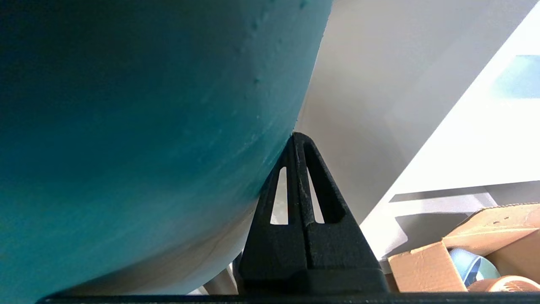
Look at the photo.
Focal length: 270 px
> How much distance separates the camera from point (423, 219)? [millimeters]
around 749 mm
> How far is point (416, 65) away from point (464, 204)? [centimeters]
around 67.6 cm
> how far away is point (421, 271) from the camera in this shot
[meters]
around 0.588 m
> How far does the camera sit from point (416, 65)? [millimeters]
around 311 mm
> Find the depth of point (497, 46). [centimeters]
around 21.7 cm
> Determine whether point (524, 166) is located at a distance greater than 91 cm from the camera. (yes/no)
no
